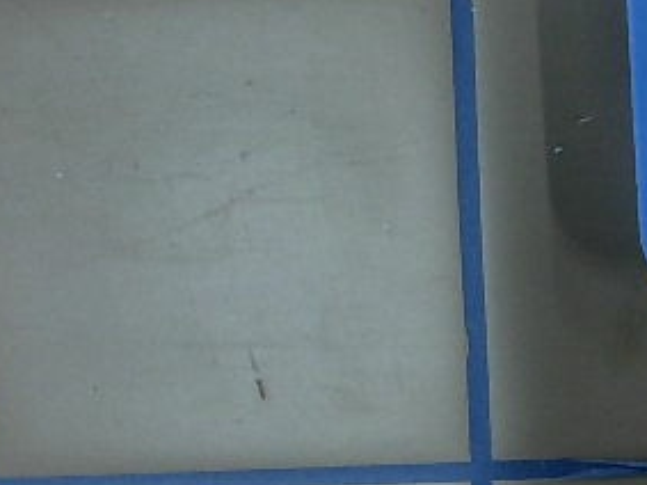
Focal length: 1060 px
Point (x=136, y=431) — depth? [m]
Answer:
~0.529 metres
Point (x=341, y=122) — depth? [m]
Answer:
~0.478 metres
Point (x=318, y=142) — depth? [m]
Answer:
~0.481 metres
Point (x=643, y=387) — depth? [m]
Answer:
~0.488 metres
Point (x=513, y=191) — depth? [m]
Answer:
~0.474 metres
